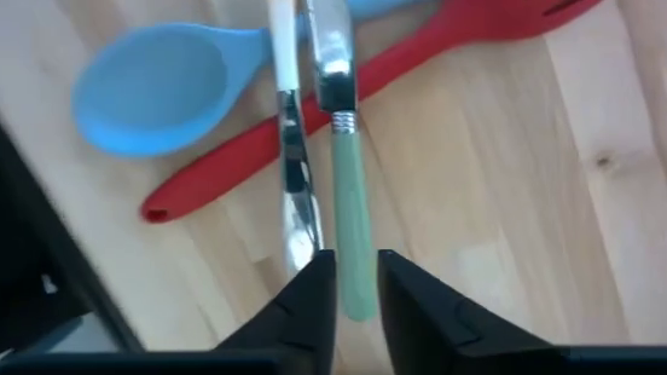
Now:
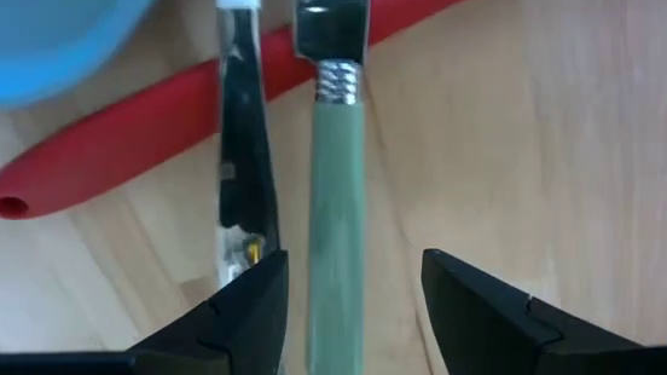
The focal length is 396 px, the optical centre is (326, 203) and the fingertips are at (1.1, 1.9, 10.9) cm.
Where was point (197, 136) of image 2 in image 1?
[264, 162]
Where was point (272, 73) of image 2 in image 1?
[308, 120]
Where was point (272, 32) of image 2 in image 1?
[307, 98]
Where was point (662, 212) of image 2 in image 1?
[566, 185]
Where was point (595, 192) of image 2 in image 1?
[518, 177]
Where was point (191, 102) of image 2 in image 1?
[261, 142]
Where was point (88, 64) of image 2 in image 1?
[201, 131]
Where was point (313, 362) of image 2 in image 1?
[347, 305]
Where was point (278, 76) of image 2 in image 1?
[312, 121]
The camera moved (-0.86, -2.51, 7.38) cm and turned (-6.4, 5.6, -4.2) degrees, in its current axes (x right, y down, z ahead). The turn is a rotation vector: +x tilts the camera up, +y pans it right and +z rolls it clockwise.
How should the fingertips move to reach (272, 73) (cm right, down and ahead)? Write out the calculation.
Match in image 1: (308, 120)
Lens distortion: small
With the camera's turn undone = (308, 120) rotated by (6.4, -5.6, 4.2) degrees = (276, 69)
Disparity in x = 276 - 272 = 4 px, too small to triangulate
Depth by eye ~ 10.3 cm
Right of the camera = (x - centre x) * depth / focal length = (272 - 326) * 10.3 / 396 = -1.4 cm
Down from the camera = (y - centre y) * depth / focal length = (73 - 203) * 10.3 / 396 = -3.4 cm
From the fingertips = (right, down, depth) - fingertips = (-1.4, -3.4, 10.3) - (1.1, 1.9, 10.9) = (-2.5, -5.3, -0.6) cm
Between the fingers? no
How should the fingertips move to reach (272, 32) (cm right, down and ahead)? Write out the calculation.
Match in image 1: (307, 98)
Lens distortion: small, but the shift is too small to rely on once the turn is undone
Depth by eye ~ 10.2 cm
Right of the camera = (x - centre x) * depth / focal length = (272 - 326) * 10.2 / 396 = -1.4 cm
Down from the camera = (y - centre y) * depth / focal length = (32 - 203) * 10.2 / 396 = -4.4 cm
From the fingertips = (right, down, depth) - fingertips = (-1.4, -4.4, 10.2) - (1.1, 1.9, 10.9) = (-2.5, -6.3, -0.7) cm
Between the fingers? no
